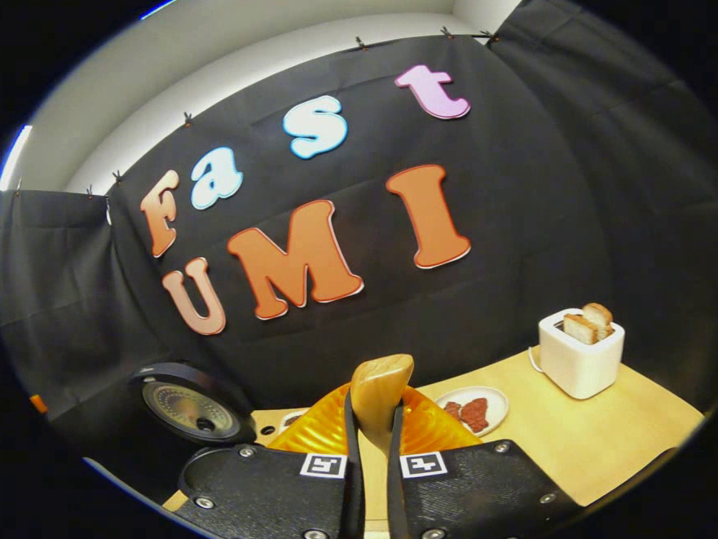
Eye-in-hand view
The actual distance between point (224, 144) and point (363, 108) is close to 49.6 centimeters.
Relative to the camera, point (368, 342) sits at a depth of 74.4 centimeters.
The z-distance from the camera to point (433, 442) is 7.9 centimeters.
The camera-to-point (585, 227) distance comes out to 56.9 centimeters.
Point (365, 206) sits 68.8 centimeters from the camera.
